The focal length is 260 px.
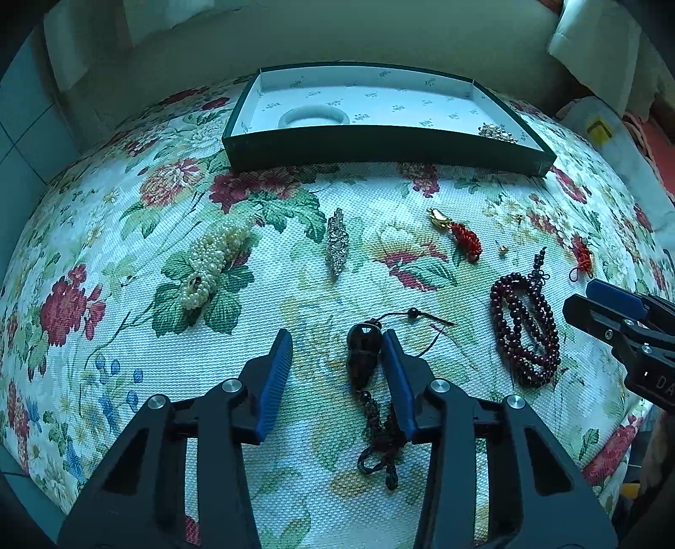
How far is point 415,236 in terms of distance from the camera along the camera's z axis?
0.538ft

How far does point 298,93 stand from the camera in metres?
0.277

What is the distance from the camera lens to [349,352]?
118mm

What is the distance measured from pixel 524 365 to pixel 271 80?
409 millimetres

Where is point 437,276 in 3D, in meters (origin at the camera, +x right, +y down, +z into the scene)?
(0.060, 0.002, 0.149)

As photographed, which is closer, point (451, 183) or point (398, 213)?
point (398, 213)

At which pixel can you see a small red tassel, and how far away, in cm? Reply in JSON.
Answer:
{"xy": [464, 237], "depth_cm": 15.3}

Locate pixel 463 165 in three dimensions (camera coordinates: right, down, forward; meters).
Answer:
(0.118, -0.100, 0.208)

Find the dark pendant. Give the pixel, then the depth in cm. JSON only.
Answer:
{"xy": [364, 344], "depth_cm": 11.5}

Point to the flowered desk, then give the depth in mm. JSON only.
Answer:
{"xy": [295, 486], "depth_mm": 91}

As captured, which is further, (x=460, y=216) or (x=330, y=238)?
(x=460, y=216)

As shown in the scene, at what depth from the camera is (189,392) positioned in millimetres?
111

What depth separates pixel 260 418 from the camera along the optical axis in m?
0.067

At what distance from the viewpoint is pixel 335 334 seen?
0.430ft

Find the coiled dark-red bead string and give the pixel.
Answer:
(517, 309)

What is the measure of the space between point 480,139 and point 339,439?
0.239 metres

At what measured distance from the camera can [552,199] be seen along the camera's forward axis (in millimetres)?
200

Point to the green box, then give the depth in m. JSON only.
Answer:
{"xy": [380, 148], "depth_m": 0.188}

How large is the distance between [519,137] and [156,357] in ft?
1.374

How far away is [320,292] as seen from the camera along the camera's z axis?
0.143m

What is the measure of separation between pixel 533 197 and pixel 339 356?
0.771 feet

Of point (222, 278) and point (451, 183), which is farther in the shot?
point (451, 183)

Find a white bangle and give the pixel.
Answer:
(314, 116)
